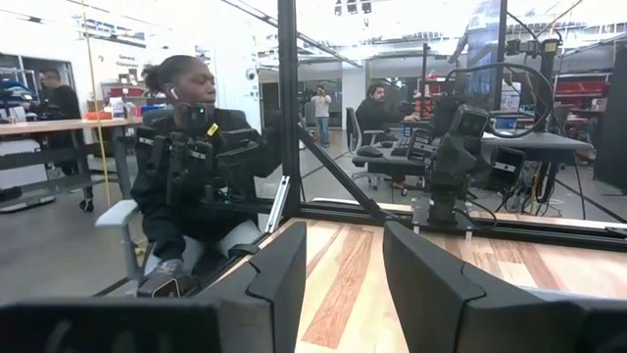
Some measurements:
- Say the depth of the spot at (29, 58). [cm] Roughly is fine.
- Maybe 420 centimeters.
- What depth does the camera see the spot at (287, 223) at in cm? Roughly is fine.
- The depth is 78 centimeters.
- the camera and the spot at (267, 326) more than 8.2 centimeters apart?
- No
